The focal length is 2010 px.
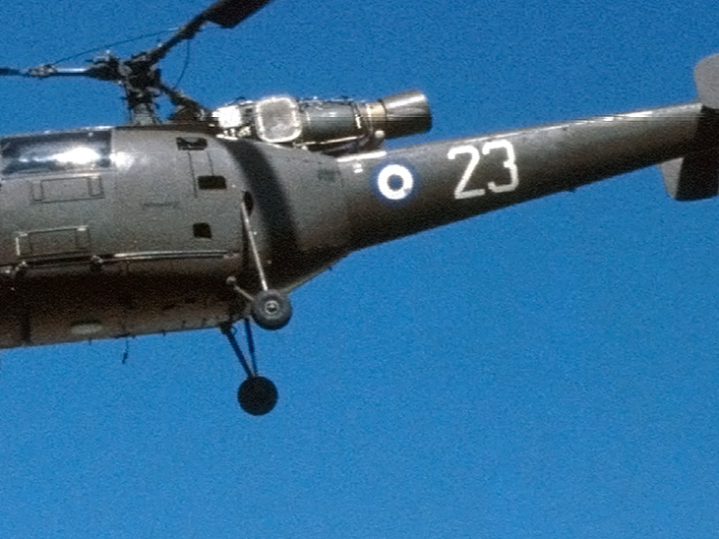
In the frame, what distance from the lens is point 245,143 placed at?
24.0 m

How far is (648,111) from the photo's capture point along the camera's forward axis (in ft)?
83.7

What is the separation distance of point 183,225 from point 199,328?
1518mm

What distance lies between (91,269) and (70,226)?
1.80ft

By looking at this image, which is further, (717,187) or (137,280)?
(717,187)

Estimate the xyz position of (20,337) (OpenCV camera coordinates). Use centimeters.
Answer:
(-396, 80, 2327)

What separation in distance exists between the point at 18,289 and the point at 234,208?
2.74 metres

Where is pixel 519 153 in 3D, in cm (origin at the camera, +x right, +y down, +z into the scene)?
(198, -143, 2487)

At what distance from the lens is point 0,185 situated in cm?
2267

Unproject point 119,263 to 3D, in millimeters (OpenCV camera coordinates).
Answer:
(-2704, -69, 22524)

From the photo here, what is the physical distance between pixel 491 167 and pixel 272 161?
279 centimetres

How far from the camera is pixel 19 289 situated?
2233 cm

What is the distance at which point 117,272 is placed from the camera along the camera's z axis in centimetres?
2253

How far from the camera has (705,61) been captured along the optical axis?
84.6ft

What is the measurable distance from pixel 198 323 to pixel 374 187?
274 cm

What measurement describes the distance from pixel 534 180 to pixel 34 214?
20.8 feet

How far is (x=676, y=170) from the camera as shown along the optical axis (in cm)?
2680

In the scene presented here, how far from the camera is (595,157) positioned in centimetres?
2517

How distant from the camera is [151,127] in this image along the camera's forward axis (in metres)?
23.7
